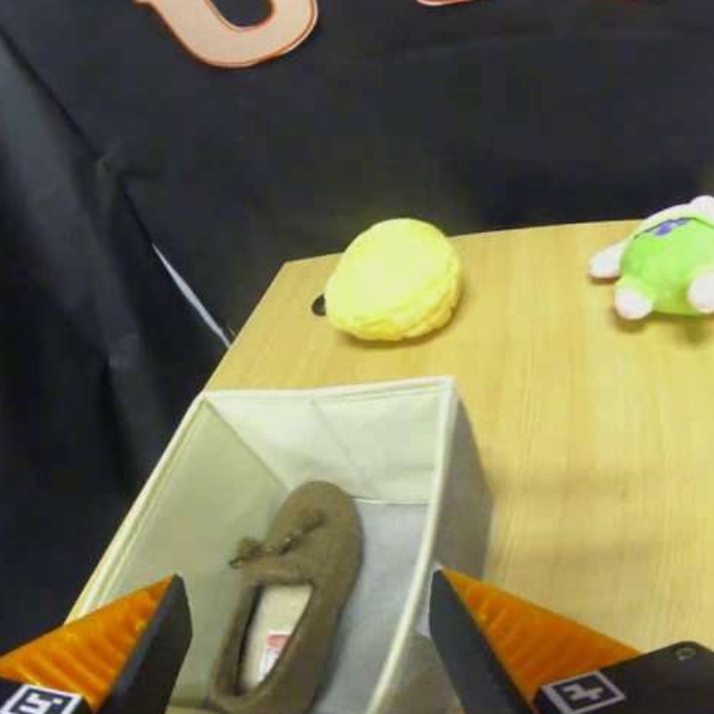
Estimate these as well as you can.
- What depth would a depth sensor at the camera report for the shoe @ (307, 553)? Measure in cm. Answer in a sentence.
- Along the camera's viewing axis, the shoe @ (307, 553) is 33.8 centimetres out.
- Between the storage box and the yellow knitted ball, which is further from where the shot was taken? Answer in a sentence.
- Of the yellow knitted ball and the storage box, the one farther from the camera is the yellow knitted ball.
- The yellow knitted ball @ (392, 289) from the storage box @ (380, 438), distance? Measure in cm. Answer in a sentence.
- In the real scene, the yellow knitted ball @ (392, 289) and the storage box @ (380, 438) are separated by 24.6 centimetres, point to point.
- How wide is the yellow knitted ball, so I know how far to open the claw? Measure in cm. Answer in a sentence.
- The width across the yellow knitted ball works out to 14.2 centimetres.
